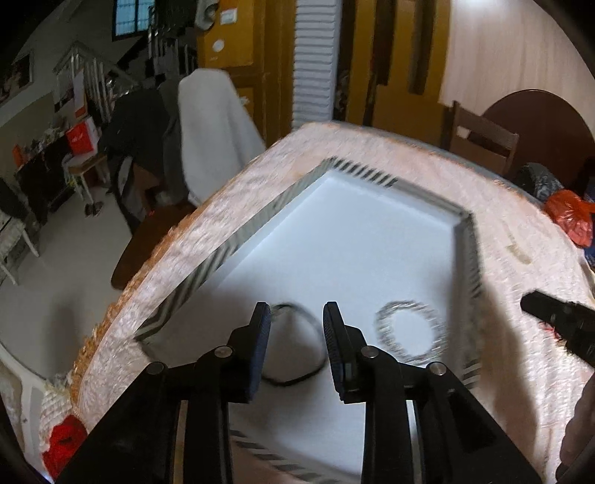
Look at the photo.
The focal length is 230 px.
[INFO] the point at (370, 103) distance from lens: 0.874 m.
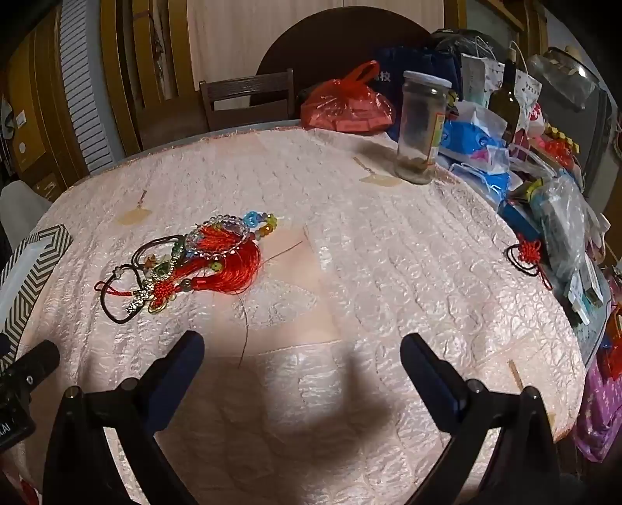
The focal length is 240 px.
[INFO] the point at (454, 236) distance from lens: 0.240 m.
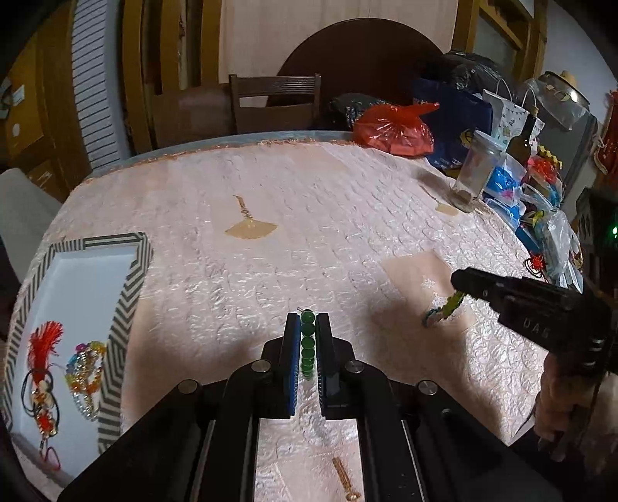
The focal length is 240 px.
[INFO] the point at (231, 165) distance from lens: 0.448 m.
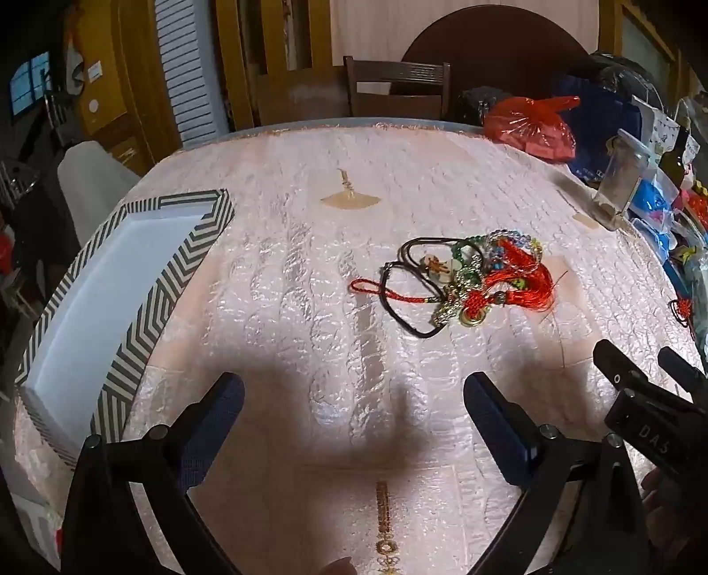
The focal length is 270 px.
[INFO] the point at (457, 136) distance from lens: 0.484 m.
